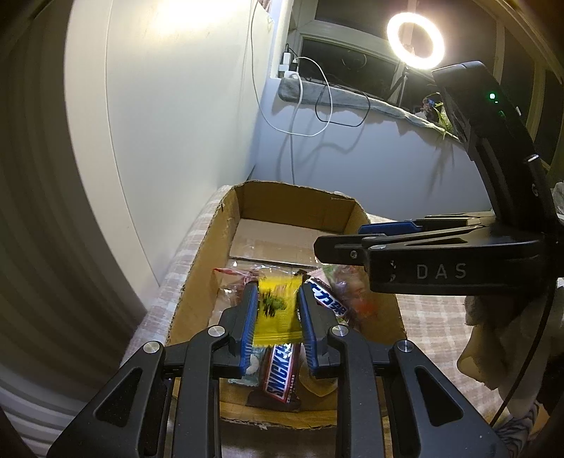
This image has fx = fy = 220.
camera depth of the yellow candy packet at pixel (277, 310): 12 centimetres
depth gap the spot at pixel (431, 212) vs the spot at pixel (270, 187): 50 centimetres
